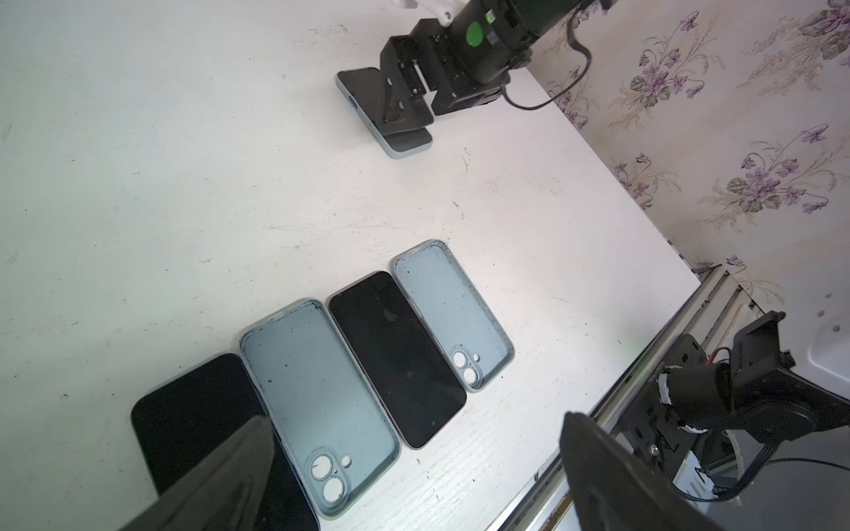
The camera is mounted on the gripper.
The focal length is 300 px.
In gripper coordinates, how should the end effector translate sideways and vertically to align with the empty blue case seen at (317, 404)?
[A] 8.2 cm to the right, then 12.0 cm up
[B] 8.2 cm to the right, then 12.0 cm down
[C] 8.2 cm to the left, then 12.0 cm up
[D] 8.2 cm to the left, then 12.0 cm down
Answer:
D
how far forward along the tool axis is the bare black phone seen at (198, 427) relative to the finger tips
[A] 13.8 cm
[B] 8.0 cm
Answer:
B
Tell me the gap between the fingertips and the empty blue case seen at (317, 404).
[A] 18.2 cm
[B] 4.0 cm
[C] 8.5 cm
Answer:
A
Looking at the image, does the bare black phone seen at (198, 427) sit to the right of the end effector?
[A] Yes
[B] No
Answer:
B
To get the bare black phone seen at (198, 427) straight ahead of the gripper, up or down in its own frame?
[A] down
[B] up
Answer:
A
